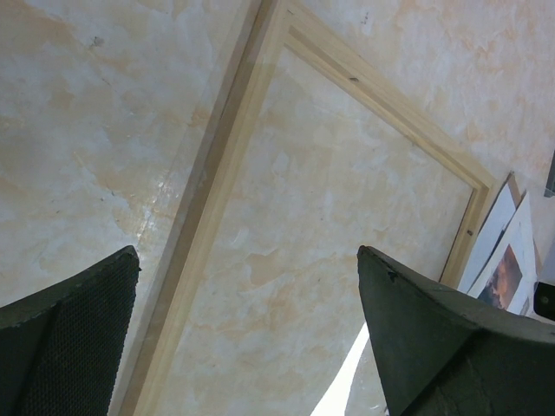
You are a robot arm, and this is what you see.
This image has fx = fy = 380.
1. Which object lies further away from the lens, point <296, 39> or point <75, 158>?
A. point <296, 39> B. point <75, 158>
A
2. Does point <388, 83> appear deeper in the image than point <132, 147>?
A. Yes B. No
A
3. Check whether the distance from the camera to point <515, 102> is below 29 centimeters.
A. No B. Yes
A
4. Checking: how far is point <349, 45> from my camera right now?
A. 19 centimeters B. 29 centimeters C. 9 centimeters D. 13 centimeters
B
